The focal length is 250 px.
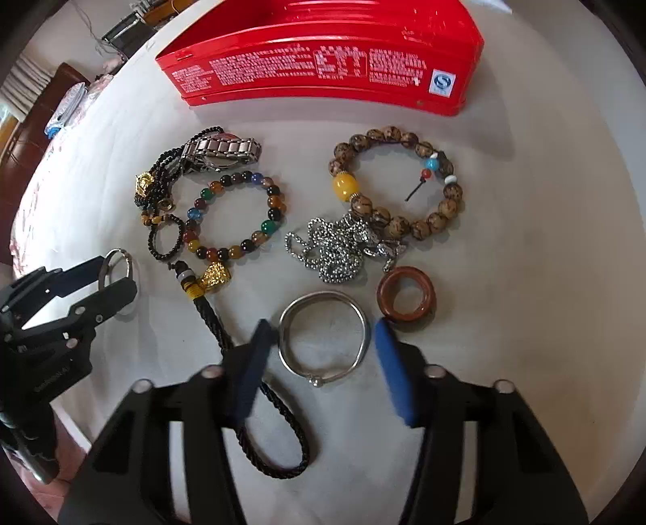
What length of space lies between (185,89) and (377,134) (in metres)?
0.19

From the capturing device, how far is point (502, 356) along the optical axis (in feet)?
0.38

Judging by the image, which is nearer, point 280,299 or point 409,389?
point 409,389

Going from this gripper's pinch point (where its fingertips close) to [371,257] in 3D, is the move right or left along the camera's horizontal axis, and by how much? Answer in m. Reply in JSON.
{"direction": "right", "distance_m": 0.026}

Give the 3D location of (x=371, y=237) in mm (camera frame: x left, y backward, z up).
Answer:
(-27, -139, 16)

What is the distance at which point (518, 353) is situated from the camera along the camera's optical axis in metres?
0.12

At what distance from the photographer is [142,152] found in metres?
0.18

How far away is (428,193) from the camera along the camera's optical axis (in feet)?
0.47

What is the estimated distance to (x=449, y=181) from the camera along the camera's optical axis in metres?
0.14

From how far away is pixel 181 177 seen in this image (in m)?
0.17

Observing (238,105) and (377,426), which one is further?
(238,105)

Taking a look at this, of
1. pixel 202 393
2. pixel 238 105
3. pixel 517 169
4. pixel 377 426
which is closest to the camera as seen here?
pixel 202 393

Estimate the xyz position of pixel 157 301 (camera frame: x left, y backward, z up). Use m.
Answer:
(0.120, -0.148, -0.025)

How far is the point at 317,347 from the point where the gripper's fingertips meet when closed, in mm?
10

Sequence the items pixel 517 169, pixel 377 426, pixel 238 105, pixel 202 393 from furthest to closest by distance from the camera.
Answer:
pixel 238 105
pixel 517 169
pixel 377 426
pixel 202 393

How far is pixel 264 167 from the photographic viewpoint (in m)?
0.16

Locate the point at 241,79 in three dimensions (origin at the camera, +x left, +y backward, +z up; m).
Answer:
(0.070, -0.158, 0.158)

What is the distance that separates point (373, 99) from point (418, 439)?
23.9 centimetres

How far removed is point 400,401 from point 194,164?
0.20 meters

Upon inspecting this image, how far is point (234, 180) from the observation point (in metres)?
0.16

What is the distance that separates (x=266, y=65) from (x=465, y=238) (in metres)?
0.19

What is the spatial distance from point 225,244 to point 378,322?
0.10m

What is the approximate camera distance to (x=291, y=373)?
13.0cm

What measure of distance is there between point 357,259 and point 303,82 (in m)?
0.15

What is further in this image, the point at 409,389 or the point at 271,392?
the point at 271,392

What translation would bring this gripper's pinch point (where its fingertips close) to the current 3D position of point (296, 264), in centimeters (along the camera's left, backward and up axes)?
(1.7, -1.3, 3.7)

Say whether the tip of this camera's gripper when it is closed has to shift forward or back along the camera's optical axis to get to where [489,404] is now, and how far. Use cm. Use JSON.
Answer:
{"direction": "back", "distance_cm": 6.9}
